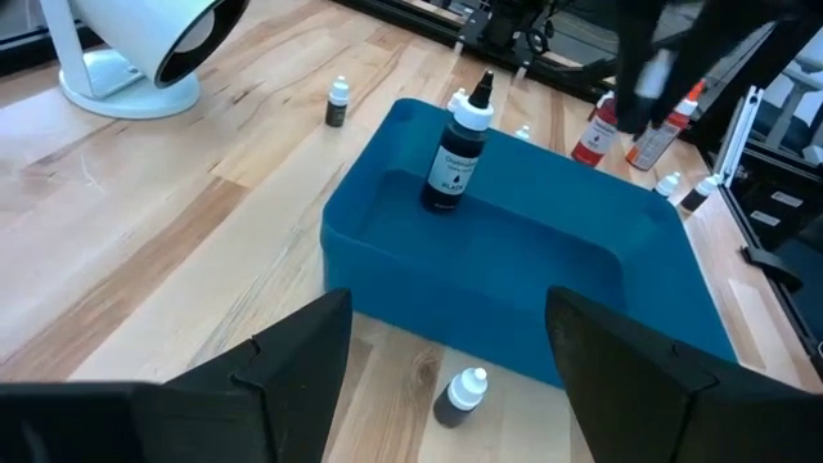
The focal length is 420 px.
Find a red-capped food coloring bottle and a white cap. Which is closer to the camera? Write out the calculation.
Red-capped food coloring bottle: at (589, 149), depth ≈ 49.9 cm
White cap: at (470, 383), depth ≈ 21.9 cm
Compare the depths: 21.9 < 49.9
Closer: white cap
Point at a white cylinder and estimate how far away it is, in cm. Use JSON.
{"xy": [163, 32], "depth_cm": 28.8}
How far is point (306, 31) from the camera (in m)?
0.570
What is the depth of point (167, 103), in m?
0.356
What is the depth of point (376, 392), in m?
0.241
